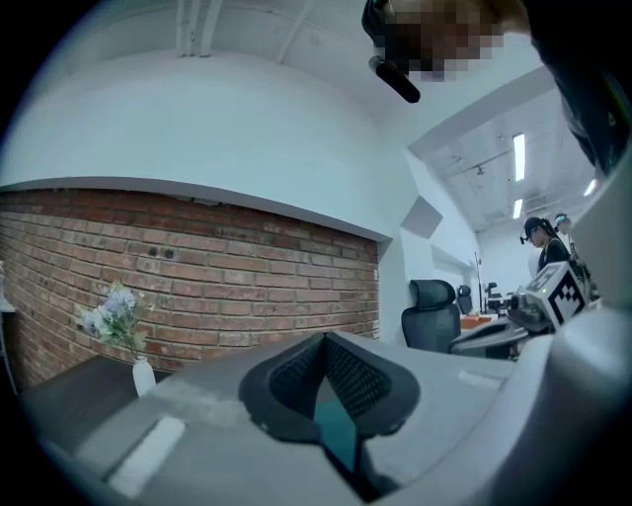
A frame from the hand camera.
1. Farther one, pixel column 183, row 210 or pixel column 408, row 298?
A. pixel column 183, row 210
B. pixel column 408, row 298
B
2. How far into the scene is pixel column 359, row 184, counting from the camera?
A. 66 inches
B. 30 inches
B
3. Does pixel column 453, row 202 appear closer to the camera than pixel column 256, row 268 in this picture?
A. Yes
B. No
B
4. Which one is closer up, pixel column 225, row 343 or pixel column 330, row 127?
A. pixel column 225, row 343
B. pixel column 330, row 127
A
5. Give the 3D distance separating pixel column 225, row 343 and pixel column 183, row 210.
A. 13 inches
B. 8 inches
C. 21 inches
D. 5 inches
C
